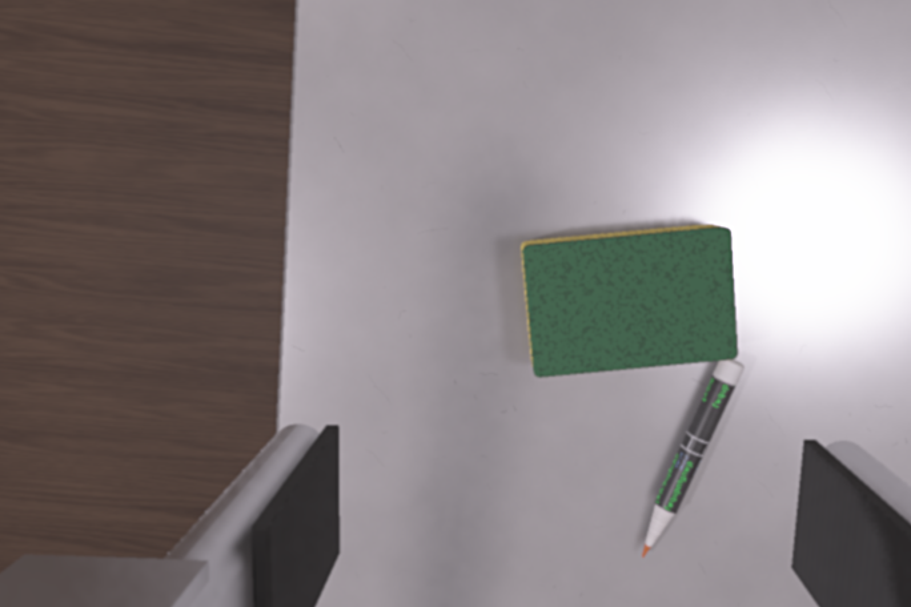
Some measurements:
jaw tips to the sponge forward along the tool axis (inches): 11.0
the sponge side relative to gripper (left/right): right
sideways offset of the marker from fingertips (inches; positive means right): 3.7
